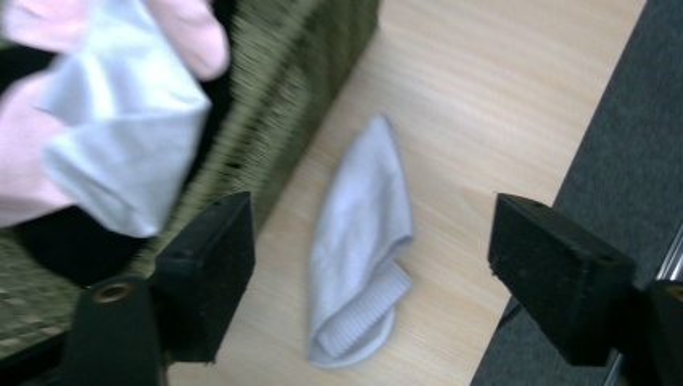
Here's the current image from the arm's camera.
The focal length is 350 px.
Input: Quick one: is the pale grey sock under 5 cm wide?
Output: No.
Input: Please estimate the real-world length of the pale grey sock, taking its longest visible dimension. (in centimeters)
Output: 15.8 cm.
